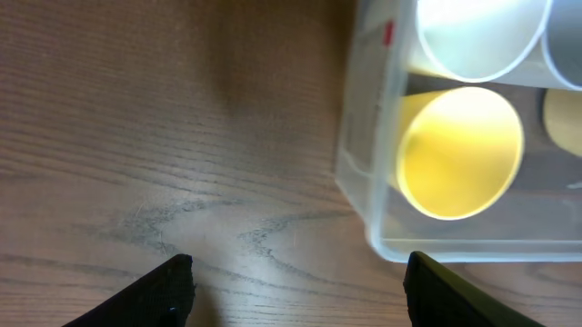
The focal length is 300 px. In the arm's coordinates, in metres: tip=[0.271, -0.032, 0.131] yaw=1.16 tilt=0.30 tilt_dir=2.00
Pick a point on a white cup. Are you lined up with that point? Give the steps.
White cup: pixel (479, 48)
Spot straight below the gripper: (254, 165)
Error right in the picture ≈ 0.115 m
Error up in the picture ≈ 0.081 m
Picture right, in the arm's axes = (cos(yaw), sin(yaw)) = (cos(1.16), sin(1.16)) = (0.399, 0.917)
Picture up, in the arm's axes = (-sin(yaw), cos(yaw)) = (-0.917, 0.399)
Move = error right × picture right + error up × picture up = 0.115 × (0.399, 0.917) + 0.081 × (-0.917, 0.399) = (-0.028, 0.138) m
New position = tip + move = (0.271, -0.032) + (-0.028, 0.138) = (0.243, 0.106) m
Length of the move = √((-0.028)² + 0.138²) = 0.141 m
Lined up (within 0.02 m)? 0.141 ≥ 0.02, so no
